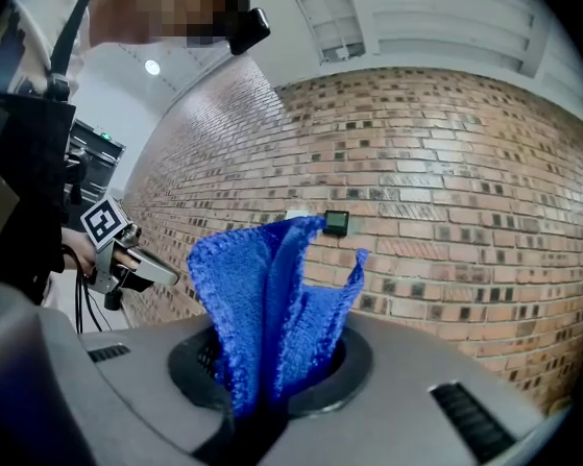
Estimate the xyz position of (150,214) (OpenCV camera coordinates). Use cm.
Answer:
(-152.4, -18.6, 132.7)

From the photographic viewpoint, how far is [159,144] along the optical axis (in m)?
2.037

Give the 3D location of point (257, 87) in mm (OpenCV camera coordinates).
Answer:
(-290, -1312, 1064)

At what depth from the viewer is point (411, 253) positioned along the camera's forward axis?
1.461 feet

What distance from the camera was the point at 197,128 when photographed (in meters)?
1.338

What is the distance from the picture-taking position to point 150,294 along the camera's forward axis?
1001 mm

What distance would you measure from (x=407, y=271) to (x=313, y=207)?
1.319ft

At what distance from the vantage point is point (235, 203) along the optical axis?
2.616ft

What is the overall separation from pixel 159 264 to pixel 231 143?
1039mm

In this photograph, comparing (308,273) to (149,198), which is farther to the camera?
(149,198)

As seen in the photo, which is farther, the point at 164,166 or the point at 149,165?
the point at 149,165

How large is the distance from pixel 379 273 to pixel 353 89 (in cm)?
96.2

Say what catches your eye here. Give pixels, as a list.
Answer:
- blue cloth [259,295]

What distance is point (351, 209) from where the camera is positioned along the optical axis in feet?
1.827

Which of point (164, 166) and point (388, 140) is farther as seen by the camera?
point (164, 166)

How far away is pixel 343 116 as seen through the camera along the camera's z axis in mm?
653

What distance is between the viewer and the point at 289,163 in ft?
2.349

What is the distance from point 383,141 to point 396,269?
511mm
